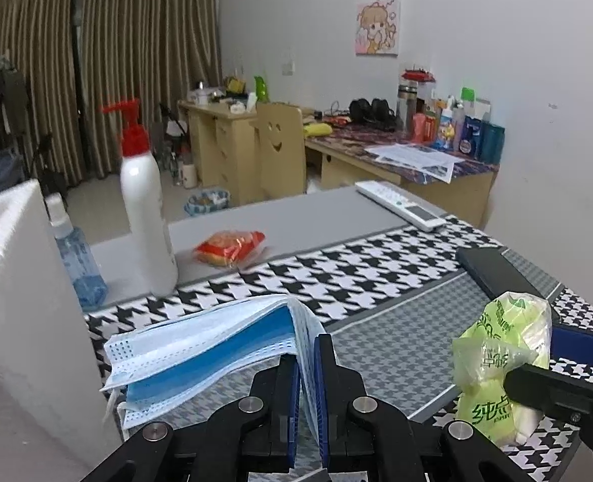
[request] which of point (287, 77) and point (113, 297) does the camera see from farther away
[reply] Point (287, 77)
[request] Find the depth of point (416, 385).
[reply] 0.22 metres
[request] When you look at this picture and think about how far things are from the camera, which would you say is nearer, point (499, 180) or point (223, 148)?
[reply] Point (499, 180)
